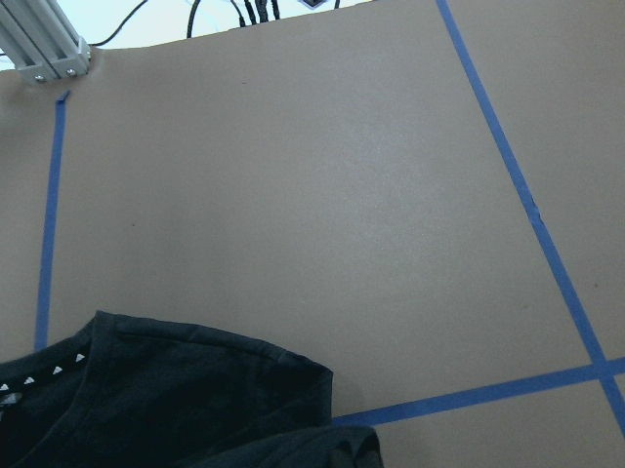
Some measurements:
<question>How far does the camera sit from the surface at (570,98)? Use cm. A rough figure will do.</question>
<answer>40 cm.</answer>
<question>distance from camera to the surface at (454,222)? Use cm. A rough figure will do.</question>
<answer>36 cm.</answer>
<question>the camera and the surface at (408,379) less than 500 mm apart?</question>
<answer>Yes.</answer>
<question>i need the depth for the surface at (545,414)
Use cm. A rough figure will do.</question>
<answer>30 cm.</answer>
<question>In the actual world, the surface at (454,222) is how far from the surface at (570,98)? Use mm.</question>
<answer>168 mm.</answer>
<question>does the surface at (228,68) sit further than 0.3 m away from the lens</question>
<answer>Yes.</answer>
